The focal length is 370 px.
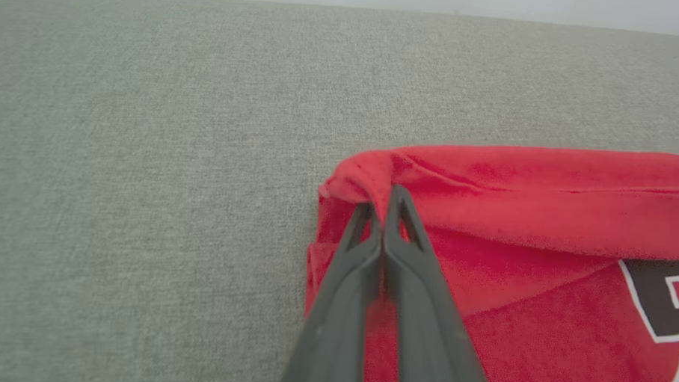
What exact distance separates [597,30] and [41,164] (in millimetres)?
444

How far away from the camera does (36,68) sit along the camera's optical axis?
225 millimetres

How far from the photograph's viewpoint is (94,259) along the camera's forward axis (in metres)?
0.15

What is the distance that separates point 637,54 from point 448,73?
0.20 metres

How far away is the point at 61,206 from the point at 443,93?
204 mm

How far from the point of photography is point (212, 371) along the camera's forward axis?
132mm

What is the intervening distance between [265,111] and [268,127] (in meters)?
0.01

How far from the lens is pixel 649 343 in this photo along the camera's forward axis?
0.14m

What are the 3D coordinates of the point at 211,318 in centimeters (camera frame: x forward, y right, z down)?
(14.2, -4.6, 4.6)

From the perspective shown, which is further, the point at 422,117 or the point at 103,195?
the point at 422,117

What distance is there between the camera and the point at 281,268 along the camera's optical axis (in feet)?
0.50

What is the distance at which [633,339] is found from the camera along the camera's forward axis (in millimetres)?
138

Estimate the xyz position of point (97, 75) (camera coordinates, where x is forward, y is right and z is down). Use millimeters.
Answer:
(220, -142, -68)

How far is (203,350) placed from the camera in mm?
136

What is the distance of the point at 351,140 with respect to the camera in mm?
193

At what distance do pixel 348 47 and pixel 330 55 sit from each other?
1.8 cm

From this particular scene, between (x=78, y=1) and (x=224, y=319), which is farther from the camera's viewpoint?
(x=78, y=1)

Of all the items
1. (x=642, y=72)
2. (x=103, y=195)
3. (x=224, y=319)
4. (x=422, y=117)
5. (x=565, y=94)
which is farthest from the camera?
(x=642, y=72)

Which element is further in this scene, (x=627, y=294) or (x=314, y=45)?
(x=314, y=45)

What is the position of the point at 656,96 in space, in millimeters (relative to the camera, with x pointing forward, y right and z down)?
(240, 236, -69)

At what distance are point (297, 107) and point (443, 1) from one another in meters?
0.36

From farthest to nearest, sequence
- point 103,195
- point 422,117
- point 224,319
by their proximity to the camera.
point 422,117
point 103,195
point 224,319

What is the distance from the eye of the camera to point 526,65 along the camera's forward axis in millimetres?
251
